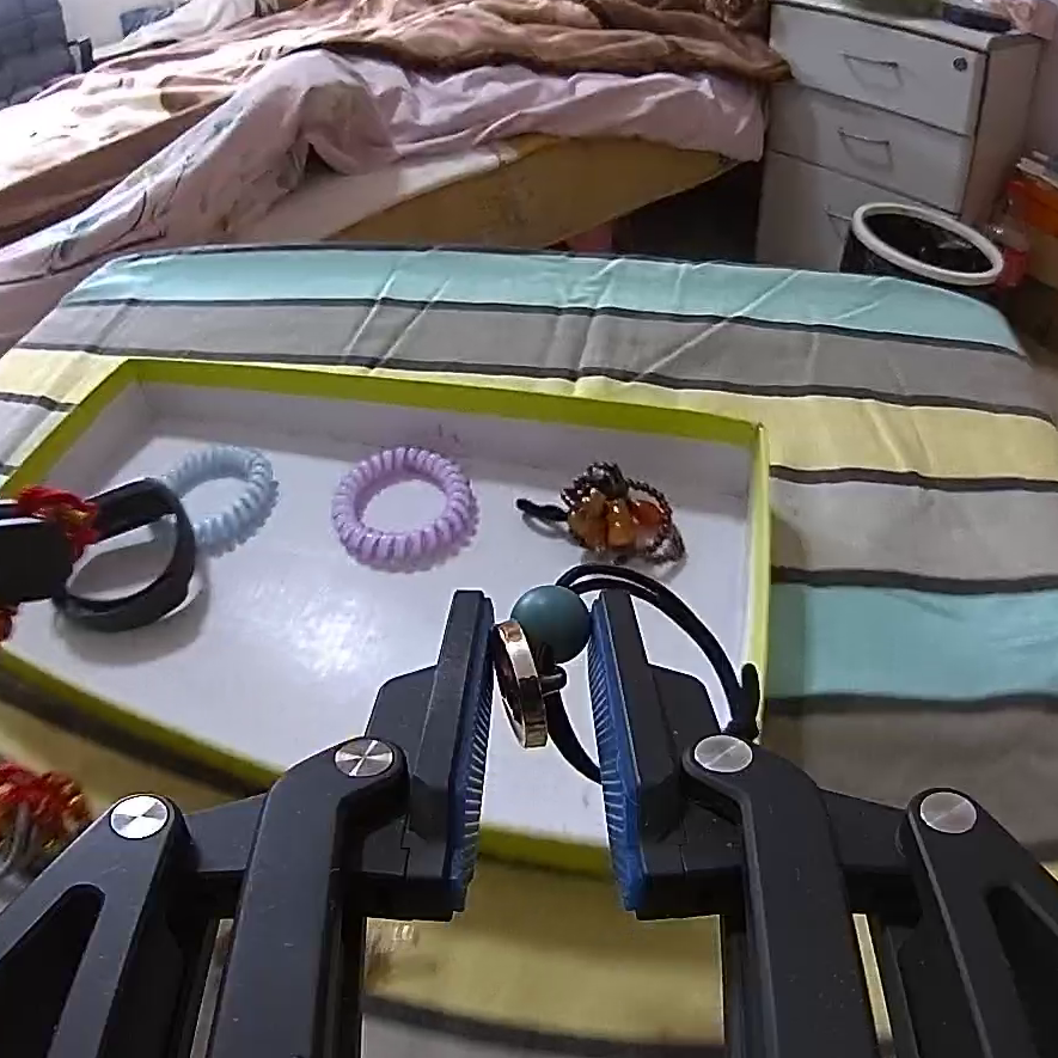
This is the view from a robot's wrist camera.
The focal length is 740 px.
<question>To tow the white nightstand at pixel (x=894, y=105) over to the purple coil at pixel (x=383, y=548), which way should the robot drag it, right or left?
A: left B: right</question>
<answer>A</answer>
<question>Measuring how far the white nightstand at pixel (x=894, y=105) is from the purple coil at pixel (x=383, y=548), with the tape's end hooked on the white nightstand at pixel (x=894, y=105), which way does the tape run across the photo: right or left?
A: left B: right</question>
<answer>A</answer>
